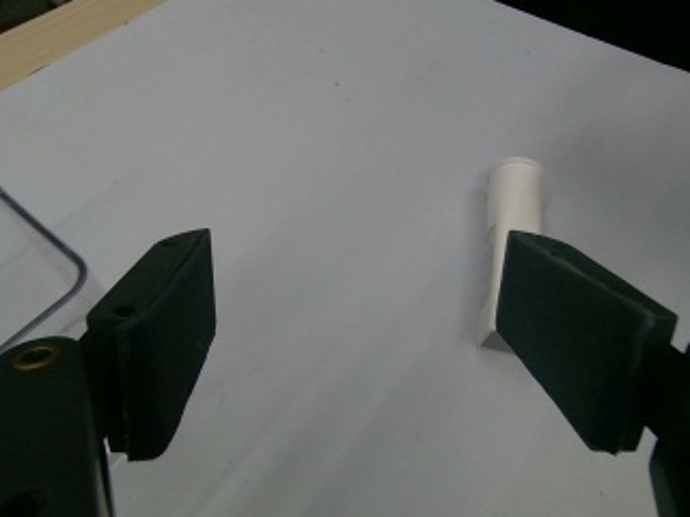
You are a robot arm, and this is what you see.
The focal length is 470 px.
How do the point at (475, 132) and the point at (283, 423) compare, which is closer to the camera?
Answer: point at (283, 423)
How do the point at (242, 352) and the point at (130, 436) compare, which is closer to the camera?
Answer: point at (130, 436)
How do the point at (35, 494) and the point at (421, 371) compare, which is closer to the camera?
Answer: point at (35, 494)
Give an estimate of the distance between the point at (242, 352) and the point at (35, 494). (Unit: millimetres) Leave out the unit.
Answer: 145
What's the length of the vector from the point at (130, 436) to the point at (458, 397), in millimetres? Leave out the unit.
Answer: 143
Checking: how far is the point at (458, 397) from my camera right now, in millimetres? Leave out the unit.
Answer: 183
